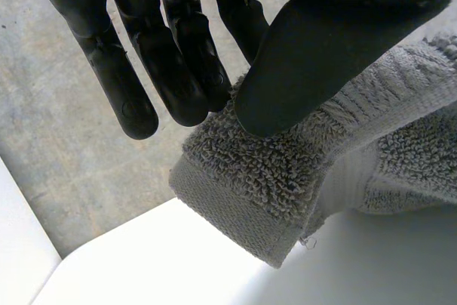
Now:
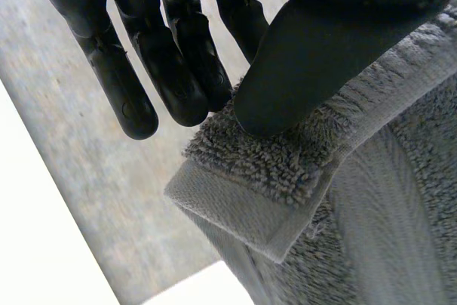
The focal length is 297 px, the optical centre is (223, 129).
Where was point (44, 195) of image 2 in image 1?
out of view
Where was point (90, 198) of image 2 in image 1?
[18, 127]
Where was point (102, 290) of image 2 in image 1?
[30, 228]
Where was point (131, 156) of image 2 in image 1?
[66, 80]
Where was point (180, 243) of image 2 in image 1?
[124, 180]
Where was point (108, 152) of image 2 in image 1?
[38, 74]
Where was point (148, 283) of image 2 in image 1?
[88, 224]
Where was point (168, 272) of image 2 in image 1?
[110, 212]
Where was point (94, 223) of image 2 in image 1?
[23, 156]
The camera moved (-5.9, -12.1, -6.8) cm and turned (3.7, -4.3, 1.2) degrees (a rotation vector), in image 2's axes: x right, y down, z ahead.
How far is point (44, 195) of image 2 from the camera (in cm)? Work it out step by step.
Same point in image 1: out of view, so can't triangulate
Estimated depth: about 64.1 cm
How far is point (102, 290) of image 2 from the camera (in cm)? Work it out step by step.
Same point in image 1: (30, 228)
Lens distortion: small
Without the rotation = (30, 228) rotated by (-3.7, 4.3, -1.2) degrees = (58, 249)
Disparity in x = 58 - 102 = -44 px
Pixels from centre = 58 - 223 = -165 px
Depth = (focal length * move right - pixels from centre * move ahead) / disparity = (297 * (-5.9) - (-165) * (-6.8)) / (-44) = (-1752.3 - 1122) / (-44) = -2874.3 / (-44) = 65.3 cm
